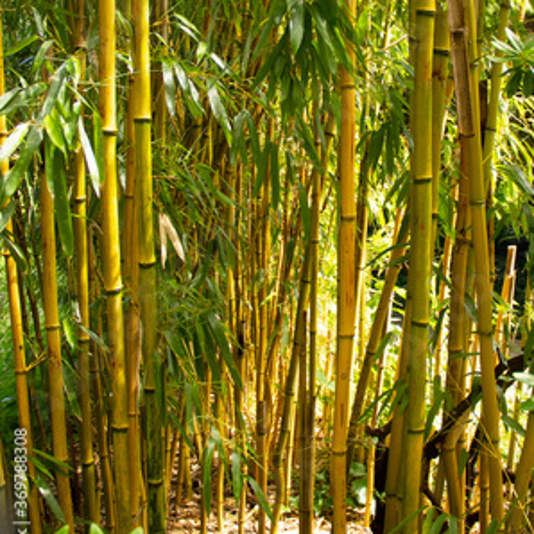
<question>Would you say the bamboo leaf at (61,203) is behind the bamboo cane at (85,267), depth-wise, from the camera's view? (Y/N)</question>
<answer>N.</answer>
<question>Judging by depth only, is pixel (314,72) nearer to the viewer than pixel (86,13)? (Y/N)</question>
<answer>Y.</answer>
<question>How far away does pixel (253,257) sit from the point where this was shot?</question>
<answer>3.68 m.</answer>
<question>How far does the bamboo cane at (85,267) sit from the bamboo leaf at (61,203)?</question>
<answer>0.77 m.</answer>
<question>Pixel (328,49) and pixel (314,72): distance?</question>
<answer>0.08 m.</answer>
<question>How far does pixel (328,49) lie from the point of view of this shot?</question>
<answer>2.33 m.</answer>
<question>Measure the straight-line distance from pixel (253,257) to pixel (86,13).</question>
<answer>1.17 m.</answer>
